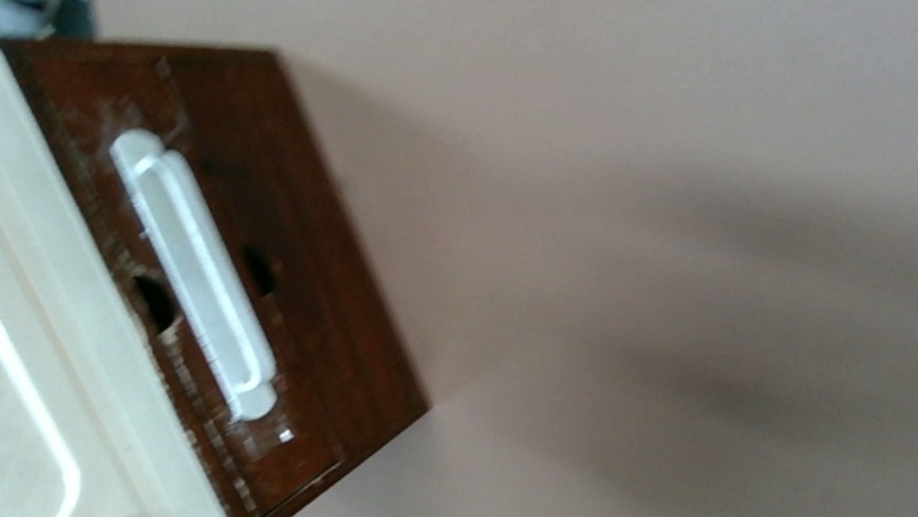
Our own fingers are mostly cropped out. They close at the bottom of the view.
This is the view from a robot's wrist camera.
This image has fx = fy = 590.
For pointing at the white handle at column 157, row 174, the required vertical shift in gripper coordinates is up.
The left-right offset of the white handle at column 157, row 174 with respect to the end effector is 21 centimeters to the left.
